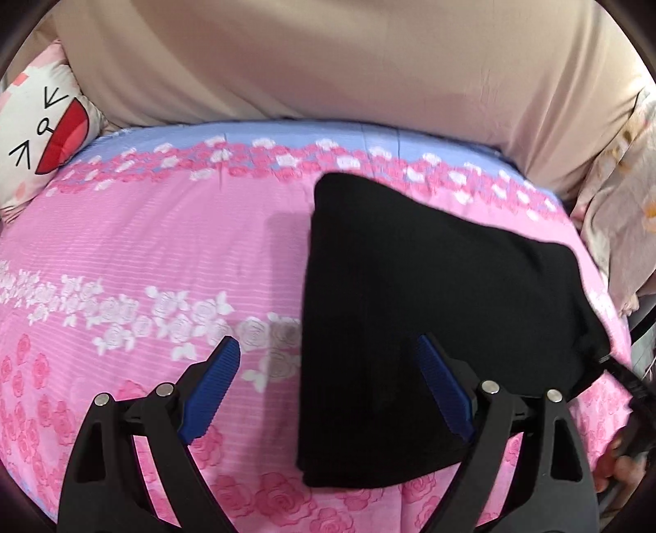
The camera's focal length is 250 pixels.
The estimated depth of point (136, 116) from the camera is 36 centimeters.
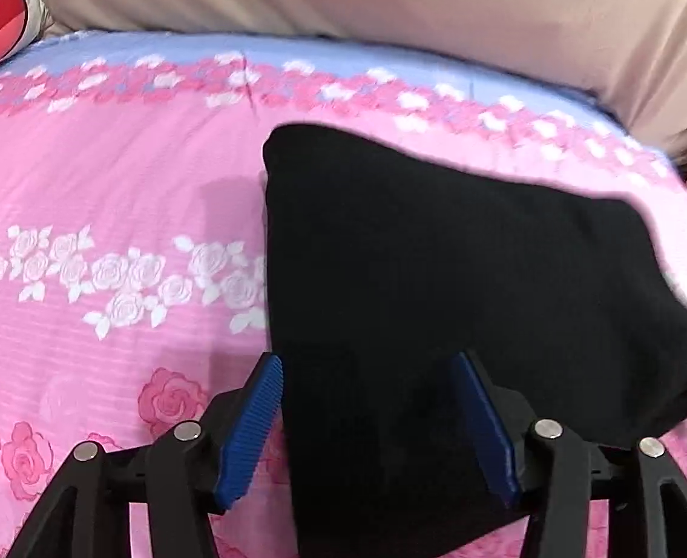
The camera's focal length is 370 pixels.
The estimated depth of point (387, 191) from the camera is 19 centimeters.
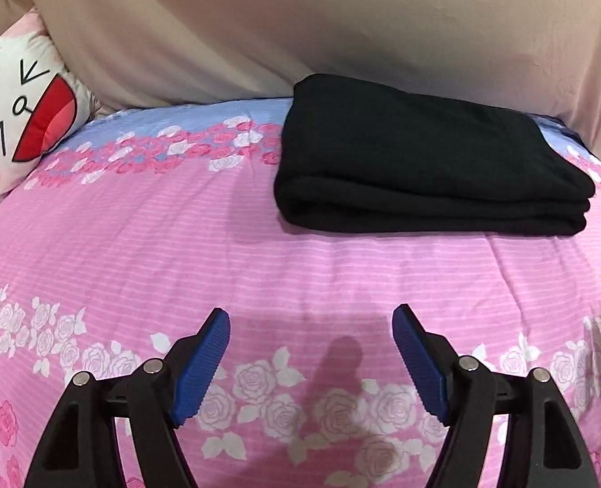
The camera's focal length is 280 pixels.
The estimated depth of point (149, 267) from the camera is 18 centimeters.
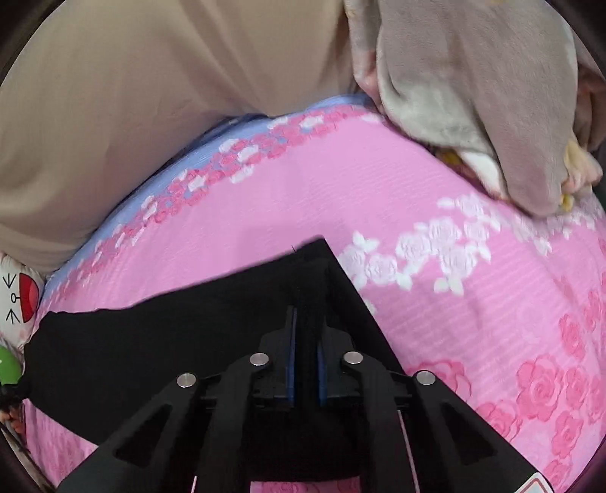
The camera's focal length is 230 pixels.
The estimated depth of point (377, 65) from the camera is 22 centimeters.
